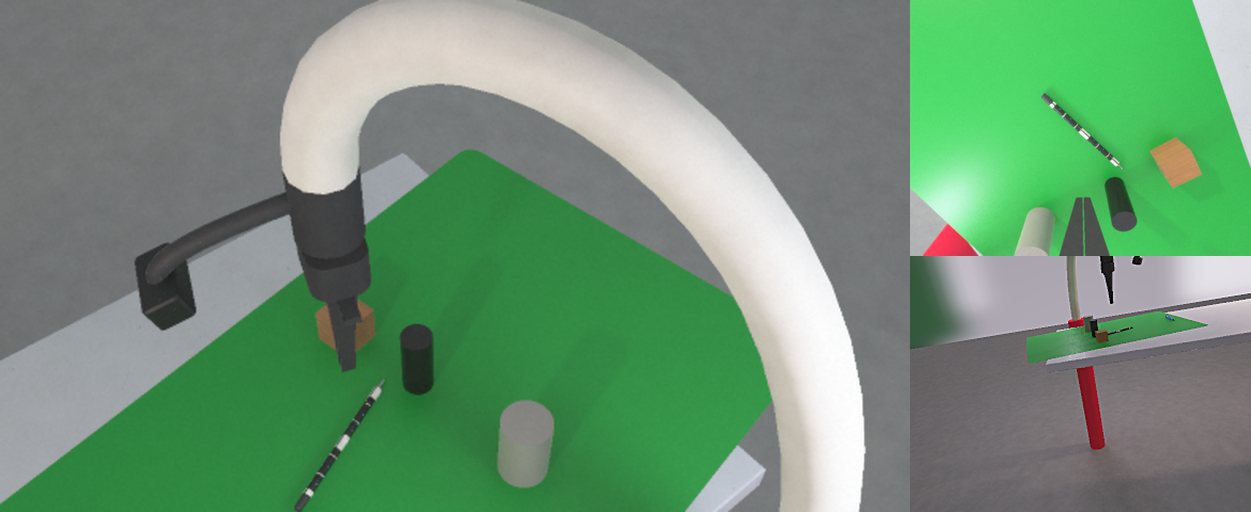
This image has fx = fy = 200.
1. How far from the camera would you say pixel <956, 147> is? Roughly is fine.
Roughly 260 mm.
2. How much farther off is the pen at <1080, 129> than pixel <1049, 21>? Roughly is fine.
Roughly 35 mm.
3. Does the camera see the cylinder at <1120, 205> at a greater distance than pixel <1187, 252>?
No.
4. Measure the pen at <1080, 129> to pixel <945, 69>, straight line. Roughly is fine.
Roughly 169 mm.
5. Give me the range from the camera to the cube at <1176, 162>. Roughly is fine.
Roughly 228 mm.
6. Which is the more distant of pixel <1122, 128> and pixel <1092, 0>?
Pixel <1122, 128>.
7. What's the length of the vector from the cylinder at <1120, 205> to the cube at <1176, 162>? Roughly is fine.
Roughly 81 mm.
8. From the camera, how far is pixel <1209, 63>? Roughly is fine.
Roughly 226 mm.
